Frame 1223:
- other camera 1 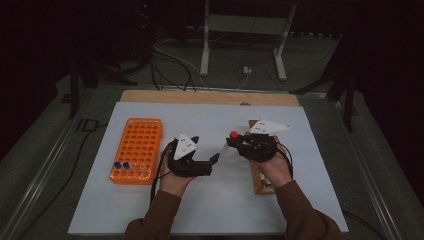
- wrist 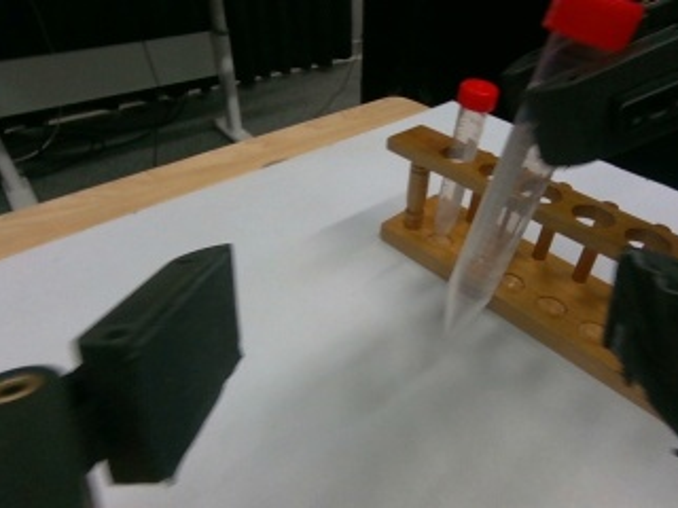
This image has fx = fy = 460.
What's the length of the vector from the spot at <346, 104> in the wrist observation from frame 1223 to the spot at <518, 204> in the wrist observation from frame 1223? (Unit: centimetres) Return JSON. {"value_cm": 210.6}
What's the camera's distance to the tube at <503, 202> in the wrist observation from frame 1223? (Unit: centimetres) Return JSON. {"value_cm": 13.7}
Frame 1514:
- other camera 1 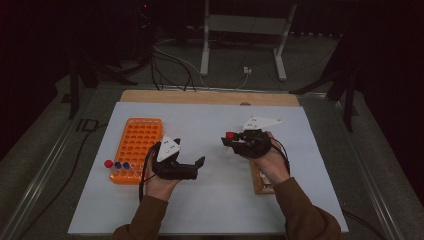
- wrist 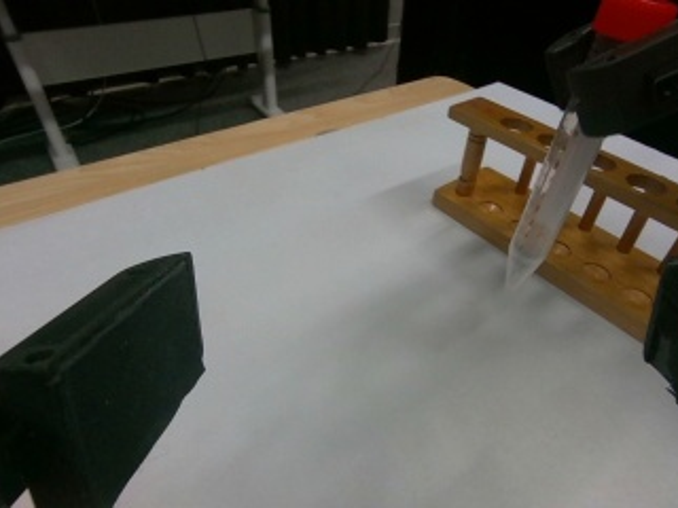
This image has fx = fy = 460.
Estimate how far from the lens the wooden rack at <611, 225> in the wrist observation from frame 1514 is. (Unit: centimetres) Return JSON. {"value_cm": 35.1}
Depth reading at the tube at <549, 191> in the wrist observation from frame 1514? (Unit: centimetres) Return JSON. {"value_cm": 16.0}
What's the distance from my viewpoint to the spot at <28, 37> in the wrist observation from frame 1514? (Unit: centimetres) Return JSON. {"value_cm": 138.2}
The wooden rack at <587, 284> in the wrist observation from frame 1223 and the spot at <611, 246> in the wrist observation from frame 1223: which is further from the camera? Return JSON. {"value": "wooden rack at <587, 284> in the wrist observation from frame 1223"}
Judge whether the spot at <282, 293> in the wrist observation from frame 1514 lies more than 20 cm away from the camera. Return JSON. {"value": true}
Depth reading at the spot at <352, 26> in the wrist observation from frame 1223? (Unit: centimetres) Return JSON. {"value_cm": 254.1}
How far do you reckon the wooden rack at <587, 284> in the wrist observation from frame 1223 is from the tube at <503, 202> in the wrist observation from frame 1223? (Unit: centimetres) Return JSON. {"value_cm": 19.9}
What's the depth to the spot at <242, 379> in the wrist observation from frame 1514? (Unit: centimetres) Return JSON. {"value_cm": 24.9}
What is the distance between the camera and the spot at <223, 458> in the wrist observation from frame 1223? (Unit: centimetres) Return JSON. {"value_cm": 22.5}
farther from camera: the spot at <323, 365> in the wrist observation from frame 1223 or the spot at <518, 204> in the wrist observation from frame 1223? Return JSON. {"value": "spot at <323, 365> in the wrist observation from frame 1223"}
